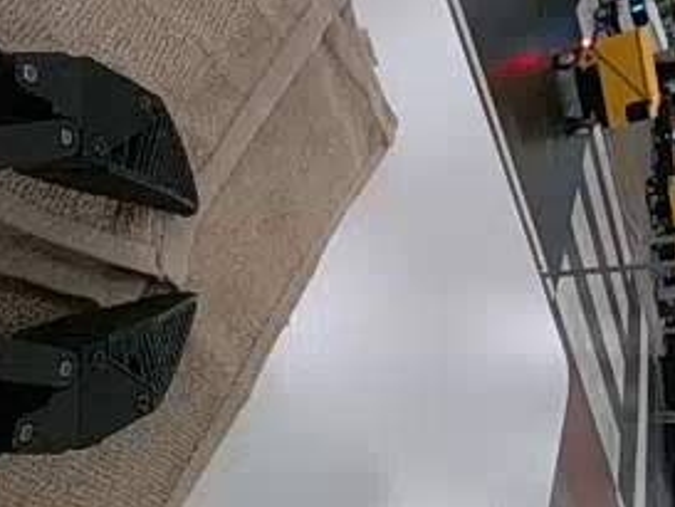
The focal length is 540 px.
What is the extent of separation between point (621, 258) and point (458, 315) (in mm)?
6341

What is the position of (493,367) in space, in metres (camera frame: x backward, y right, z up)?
(-0.477, 0.142, -0.103)

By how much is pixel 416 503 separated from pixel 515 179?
3089 mm

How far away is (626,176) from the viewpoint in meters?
6.954

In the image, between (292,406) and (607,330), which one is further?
(607,330)

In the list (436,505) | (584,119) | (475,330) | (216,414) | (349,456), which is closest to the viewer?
(216,414)

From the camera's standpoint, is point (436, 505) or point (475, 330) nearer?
point (436, 505)

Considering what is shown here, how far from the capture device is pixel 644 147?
8.924 m

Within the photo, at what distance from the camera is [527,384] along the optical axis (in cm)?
54.3

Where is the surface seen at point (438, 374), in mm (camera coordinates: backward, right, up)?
(-396, 76, -91)

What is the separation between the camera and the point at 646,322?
7038mm

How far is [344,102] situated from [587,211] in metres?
4.999

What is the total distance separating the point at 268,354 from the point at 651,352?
8.226 meters

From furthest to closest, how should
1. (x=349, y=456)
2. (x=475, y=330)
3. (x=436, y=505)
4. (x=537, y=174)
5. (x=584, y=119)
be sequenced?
(x=584, y=119) → (x=537, y=174) → (x=475, y=330) → (x=436, y=505) → (x=349, y=456)

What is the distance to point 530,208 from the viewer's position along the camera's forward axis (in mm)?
3382

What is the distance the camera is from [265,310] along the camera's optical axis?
25.9cm

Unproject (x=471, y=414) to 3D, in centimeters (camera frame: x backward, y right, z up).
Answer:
(-43.4, 11.0, -13.3)

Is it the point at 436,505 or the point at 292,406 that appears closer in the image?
the point at 292,406

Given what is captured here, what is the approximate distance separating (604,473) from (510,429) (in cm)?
455.9

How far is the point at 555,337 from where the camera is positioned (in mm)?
628

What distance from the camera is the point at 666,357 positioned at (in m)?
7.536

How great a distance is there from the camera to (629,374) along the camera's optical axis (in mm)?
5625

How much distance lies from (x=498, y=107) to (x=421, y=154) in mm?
2942
